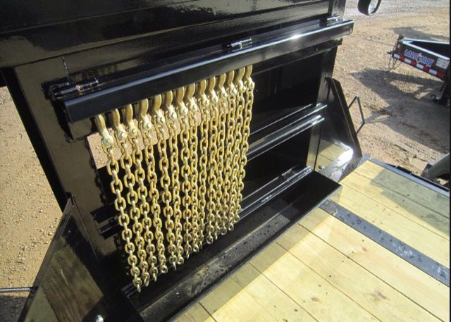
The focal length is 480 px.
How far is the yellow zinc plated chain located at x=153, y=189 from me, looking through this camera, in feet?
=> Approximately 5.6 feet
Would you say the horizontal mounting bar or the point at x=316, y=264 is farther from the camera?
=> The point at x=316, y=264
What distance is the point at x=175, y=97 from the camera at, in feet?
=> Approximately 5.4 feet
How far into the scene is the point at x=141, y=45, counting from the camera, in feet?
=> Approximately 4.9 feet
Between the yellow zinc plated chain located at x=153, y=189 and the horizontal mounting bar located at x=196, y=69, what's the distance, in feet?
=> Approximately 1.5 feet
Where along the depth axis is the point at x=269, y=220, counting from the camera, in feet?
=> Approximately 7.8 feet
